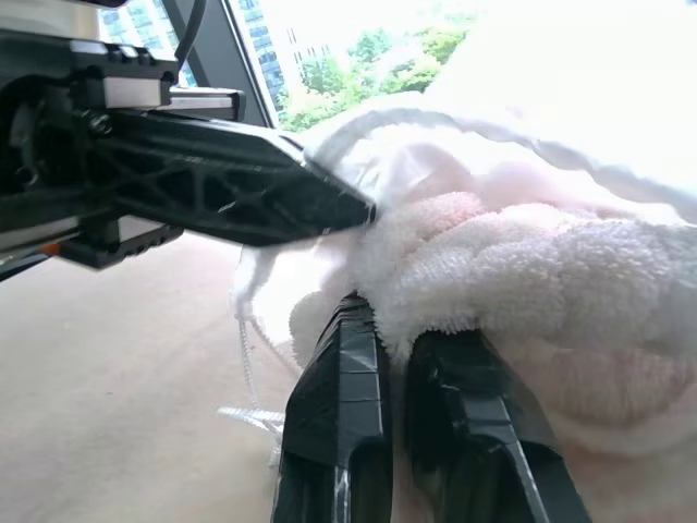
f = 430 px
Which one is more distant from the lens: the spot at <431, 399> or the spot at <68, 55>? spot at <68, 55>
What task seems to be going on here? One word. Bagging
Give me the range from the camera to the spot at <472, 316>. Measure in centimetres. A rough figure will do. 7
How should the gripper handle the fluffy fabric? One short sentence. Pinch a thick fold firmly and pull slowly so the loops don't snag.
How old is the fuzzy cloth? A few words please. Can't tell from a photo.
